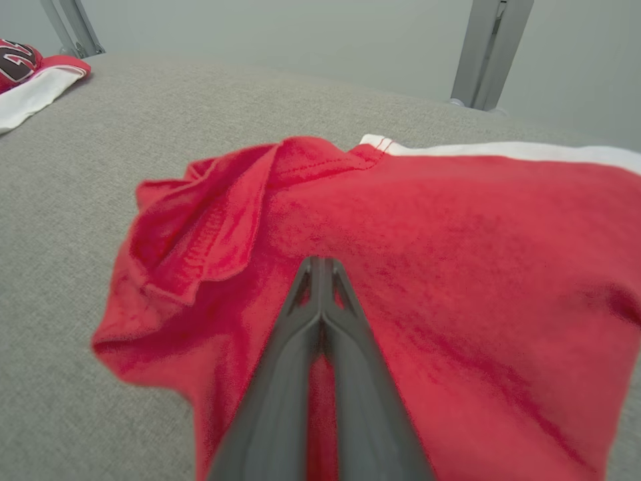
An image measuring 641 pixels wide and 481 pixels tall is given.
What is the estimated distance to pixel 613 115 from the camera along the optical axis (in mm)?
472

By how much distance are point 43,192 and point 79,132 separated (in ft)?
0.258

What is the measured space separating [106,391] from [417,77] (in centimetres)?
60.3

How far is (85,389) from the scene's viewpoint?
135mm

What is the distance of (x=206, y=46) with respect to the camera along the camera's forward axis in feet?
2.353

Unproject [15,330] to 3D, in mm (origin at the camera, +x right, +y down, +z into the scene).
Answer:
(-153, 45, 155)

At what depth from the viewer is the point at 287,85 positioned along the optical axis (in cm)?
32.9

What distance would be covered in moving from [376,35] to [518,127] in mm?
378

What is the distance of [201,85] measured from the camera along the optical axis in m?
0.328

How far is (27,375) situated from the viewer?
141mm

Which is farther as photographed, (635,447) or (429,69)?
(429,69)

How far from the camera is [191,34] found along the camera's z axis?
2.345ft

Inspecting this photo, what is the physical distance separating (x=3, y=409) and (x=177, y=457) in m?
0.086

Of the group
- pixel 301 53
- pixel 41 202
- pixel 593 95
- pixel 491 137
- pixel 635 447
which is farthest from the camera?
pixel 301 53

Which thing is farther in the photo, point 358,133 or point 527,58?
point 527,58

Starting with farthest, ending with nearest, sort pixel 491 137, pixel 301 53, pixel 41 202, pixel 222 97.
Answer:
pixel 301 53, pixel 222 97, pixel 491 137, pixel 41 202

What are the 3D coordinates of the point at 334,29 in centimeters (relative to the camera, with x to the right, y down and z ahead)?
(2.4, -36.9, 56.9)

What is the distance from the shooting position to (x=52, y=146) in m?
0.259

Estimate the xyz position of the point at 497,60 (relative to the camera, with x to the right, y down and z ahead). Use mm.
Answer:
(266, -272, 496)

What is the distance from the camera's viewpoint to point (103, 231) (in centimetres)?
19.2

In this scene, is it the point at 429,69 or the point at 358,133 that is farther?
the point at 429,69

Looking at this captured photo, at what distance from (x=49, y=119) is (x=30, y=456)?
30.1 cm
